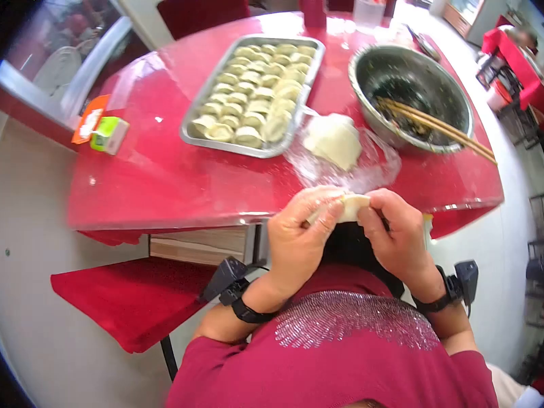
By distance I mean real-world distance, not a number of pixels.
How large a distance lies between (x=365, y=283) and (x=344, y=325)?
16.6 cm

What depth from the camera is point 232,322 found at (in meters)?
0.24

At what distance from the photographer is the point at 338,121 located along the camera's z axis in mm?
301

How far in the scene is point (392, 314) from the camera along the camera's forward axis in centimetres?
19.3

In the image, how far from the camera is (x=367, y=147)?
306mm

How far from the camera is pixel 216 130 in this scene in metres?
0.34

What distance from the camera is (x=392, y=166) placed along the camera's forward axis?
0.28 m

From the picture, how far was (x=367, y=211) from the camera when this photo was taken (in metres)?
0.19

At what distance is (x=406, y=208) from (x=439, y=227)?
2.061ft

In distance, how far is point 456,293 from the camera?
0.16m

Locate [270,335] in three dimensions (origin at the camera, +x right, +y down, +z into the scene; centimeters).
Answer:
(-0.4, 14.8, 20.2)

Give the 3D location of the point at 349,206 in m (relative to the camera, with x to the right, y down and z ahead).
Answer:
(0.074, 0.002, 0.190)

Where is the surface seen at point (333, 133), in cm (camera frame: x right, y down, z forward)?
(9.1, -10.6, 29.0)

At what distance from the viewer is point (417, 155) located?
0.31 m

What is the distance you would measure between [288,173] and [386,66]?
0.982 feet

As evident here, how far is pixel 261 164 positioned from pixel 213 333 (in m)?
0.27

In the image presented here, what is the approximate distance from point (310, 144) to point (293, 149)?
0.03 metres
